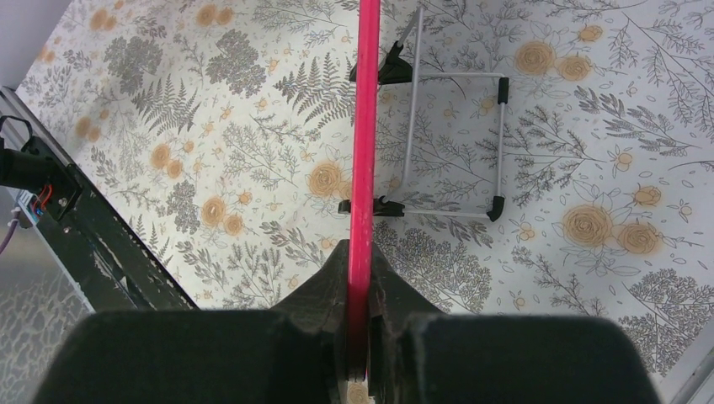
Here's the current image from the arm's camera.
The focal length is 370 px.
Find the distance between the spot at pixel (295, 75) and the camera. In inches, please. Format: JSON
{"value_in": 19.2}

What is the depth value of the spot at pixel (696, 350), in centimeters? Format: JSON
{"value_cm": 29.2}

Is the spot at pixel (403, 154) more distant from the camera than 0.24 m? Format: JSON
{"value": true}

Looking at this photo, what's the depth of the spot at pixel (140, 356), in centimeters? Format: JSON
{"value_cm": 3.1}

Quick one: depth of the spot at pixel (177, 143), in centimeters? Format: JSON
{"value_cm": 54.5}

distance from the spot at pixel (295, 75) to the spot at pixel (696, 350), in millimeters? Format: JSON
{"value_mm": 502}

